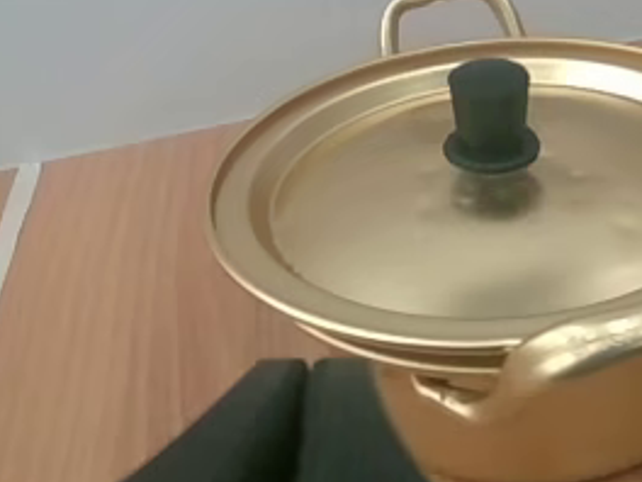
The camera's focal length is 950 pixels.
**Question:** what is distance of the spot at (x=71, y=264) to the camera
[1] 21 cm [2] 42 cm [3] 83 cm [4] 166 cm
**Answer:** [2] 42 cm

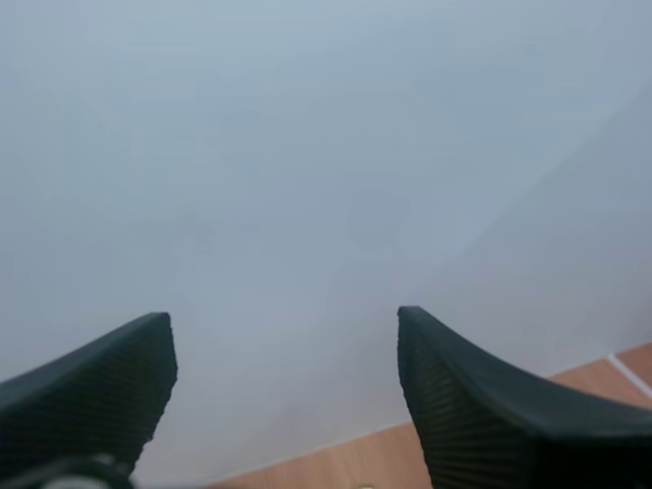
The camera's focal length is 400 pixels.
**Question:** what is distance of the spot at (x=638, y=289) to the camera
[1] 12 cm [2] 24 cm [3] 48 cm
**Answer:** [3] 48 cm

